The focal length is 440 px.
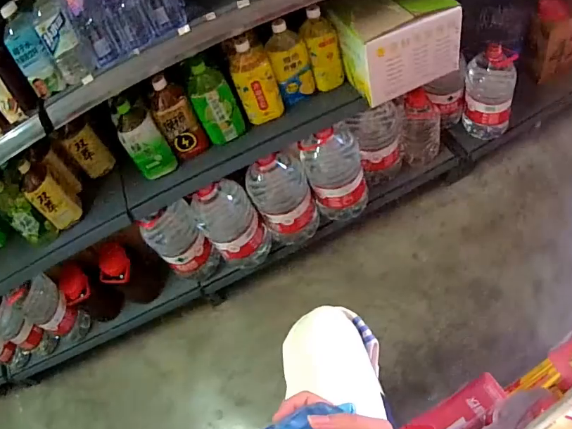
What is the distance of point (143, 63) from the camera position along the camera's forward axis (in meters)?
0.76

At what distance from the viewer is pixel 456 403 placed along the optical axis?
77.6 cm

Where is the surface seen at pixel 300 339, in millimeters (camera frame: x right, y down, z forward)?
(17, 206, 697)

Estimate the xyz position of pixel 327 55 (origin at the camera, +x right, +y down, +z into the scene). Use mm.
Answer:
(88, -360, 940)

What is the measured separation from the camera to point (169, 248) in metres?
1.19

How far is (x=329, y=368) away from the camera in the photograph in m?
0.64

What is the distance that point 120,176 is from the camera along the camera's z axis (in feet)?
3.38

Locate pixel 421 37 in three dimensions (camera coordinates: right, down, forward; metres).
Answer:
(0.288, -0.389, 0.860)

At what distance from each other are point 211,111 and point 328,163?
34.8 cm

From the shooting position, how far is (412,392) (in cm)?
107.6

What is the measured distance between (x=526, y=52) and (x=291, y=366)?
1.32 metres

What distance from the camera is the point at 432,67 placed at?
0.94m

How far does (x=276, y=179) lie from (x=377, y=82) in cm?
36.7

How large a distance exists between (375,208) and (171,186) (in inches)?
27.33

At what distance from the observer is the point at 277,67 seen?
3.043 ft

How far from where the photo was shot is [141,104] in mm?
897

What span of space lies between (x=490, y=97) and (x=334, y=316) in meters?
0.85
